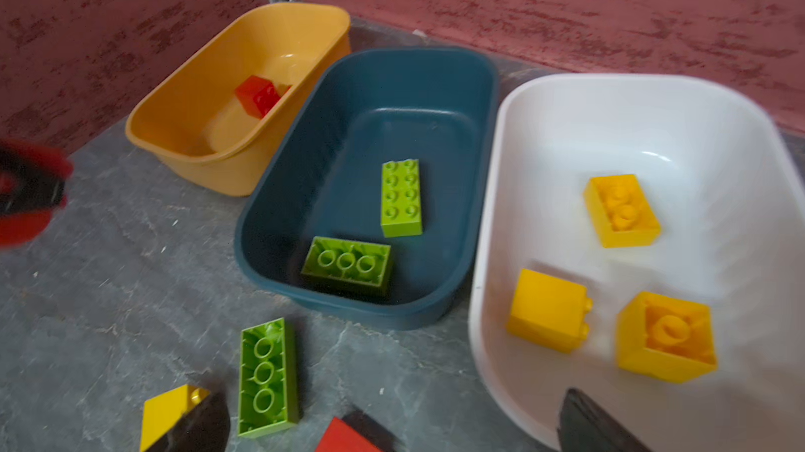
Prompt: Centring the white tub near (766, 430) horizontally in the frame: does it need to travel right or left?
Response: Left.

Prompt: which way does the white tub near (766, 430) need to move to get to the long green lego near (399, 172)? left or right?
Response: Left.

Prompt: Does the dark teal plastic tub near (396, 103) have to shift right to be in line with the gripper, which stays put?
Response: No.

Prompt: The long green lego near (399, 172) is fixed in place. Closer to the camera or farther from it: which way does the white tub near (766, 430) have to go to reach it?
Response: Farther.

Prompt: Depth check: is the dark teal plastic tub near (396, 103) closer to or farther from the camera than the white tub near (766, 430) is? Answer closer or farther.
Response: Farther.

